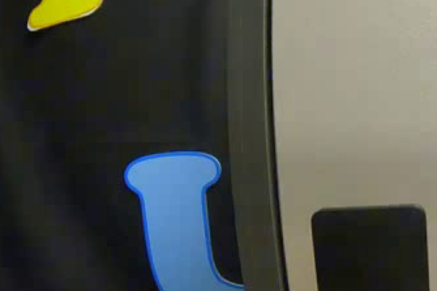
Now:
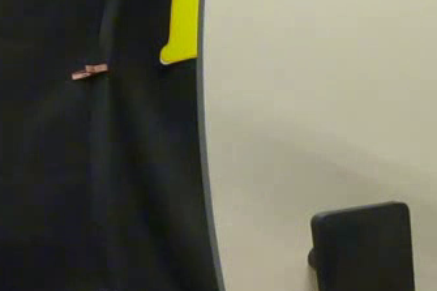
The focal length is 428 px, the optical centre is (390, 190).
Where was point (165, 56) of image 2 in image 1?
[34, 20]
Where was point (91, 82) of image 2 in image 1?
out of view
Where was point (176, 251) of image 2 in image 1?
[41, 288]
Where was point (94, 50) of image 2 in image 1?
out of view
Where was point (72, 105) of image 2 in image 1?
out of view
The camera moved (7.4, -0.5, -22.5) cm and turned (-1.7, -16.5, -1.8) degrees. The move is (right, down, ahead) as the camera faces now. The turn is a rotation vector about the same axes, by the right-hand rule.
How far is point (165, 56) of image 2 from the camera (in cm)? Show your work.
Match in image 1: (34, 20)
Lens distortion: too large to triangulate
Depth ≈ 90.3 cm
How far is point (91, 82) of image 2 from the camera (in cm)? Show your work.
Match in image 1: out of view, so can't triangulate
Depth ≈ 89.6 cm
